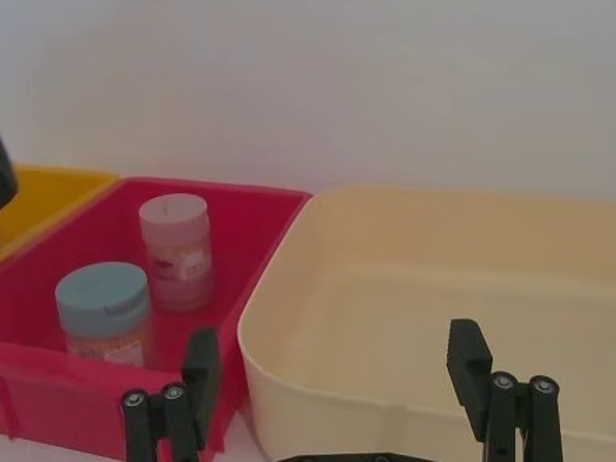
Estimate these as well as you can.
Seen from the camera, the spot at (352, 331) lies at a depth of 386 mm.
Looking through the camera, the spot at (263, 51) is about 461 mm away.
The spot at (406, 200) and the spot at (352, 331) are 107 mm apart.
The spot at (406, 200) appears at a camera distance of 418 mm.
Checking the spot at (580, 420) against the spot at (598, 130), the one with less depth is the spot at (580, 420).
